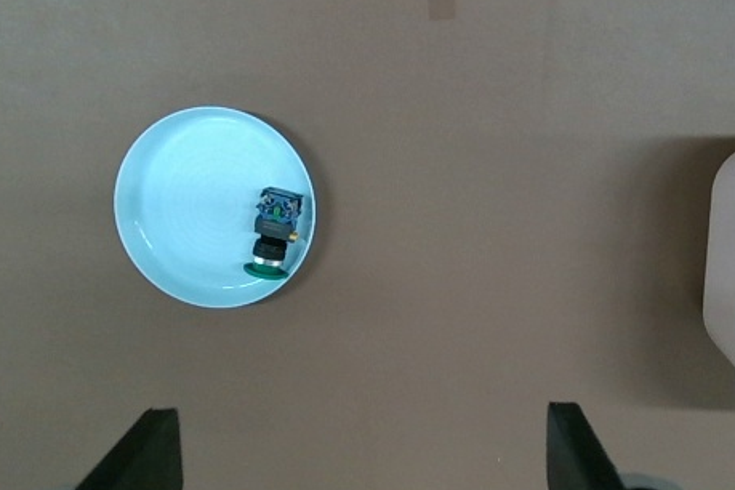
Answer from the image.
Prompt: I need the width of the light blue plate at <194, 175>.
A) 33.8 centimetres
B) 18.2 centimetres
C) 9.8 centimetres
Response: B)

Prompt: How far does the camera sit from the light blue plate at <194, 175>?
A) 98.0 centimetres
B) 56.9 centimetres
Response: B)

